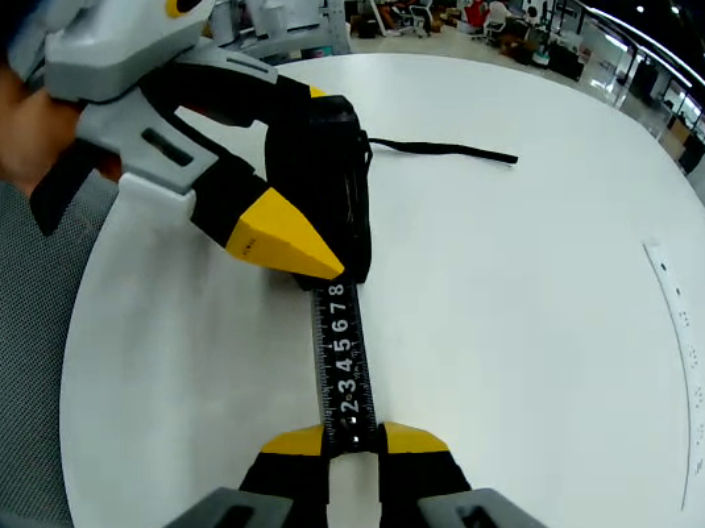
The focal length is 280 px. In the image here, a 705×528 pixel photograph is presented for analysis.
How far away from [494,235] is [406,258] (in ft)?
0.22

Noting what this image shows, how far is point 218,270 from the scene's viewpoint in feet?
0.56

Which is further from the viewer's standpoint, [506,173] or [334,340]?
[506,173]

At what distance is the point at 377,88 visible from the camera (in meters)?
0.30

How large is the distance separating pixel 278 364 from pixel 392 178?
15.3cm

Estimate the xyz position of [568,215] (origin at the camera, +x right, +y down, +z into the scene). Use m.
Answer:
(0.183, -0.047, 0.181)

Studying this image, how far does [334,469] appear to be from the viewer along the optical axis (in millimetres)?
106

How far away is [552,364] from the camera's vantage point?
0.12m

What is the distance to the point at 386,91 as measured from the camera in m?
0.30

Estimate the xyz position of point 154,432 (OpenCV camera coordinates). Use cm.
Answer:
(-12.3, 9.9, 11.3)

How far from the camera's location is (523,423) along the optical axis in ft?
0.35

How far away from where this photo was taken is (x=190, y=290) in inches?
6.47

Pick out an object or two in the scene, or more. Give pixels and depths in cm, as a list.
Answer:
- tape measure (320,166): 11.0 cm
- blade (343,364): 11.9 cm

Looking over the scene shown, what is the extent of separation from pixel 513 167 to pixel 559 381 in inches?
7.23

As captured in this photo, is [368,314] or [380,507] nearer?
[380,507]

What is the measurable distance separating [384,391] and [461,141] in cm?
22.8

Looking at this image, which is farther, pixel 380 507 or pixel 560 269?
pixel 560 269

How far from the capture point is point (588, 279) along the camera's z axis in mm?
149
